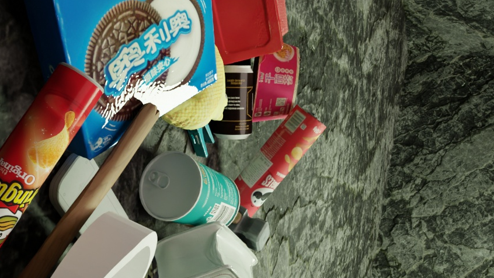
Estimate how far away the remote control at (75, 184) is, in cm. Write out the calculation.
Edge pixels: (69, 155), (128, 218)
Physical size across the line of sight ≈ 10.7 cm
Size in the image = sqrt((128 - 69)^2 + (218 - 155)^2) = 86 px
Focal length ≈ 540 px
Depth = focal length * physical size / size in the image = 540 * 10.7 / 86 = 67.2 cm
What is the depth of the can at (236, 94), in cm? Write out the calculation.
Edge pixels: (232, 63), (230, 139)
Physical size across the line of sight ≈ 13.5 cm
Size in the image = sqrt((232 - 230)^2 + (139 - 63)^2) = 76 px
Depth = focal length * physical size / size in the image = 540 * 13.5 / 76 = 95.9 cm
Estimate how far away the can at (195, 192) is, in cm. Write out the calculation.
Edge pixels: (138, 190), (238, 190)
Physical size across the line of sight ≈ 15.1 cm
Size in the image = 238 - 138 = 100 px
Depth = focal length * physical size / size in the image = 540 * 15.1 / 100 = 81.5 cm
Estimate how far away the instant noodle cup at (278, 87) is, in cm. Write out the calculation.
Edge pixels: (284, 43), (278, 119)
Physical size across the line of sight ≈ 14.6 cm
Size in the image = sqrt((284 - 278)^2 + (119 - 43)^2) = 76 px
Depth = focal length * physical size / size in the image = 540 * 14.6 / 76 = 103.7 cm
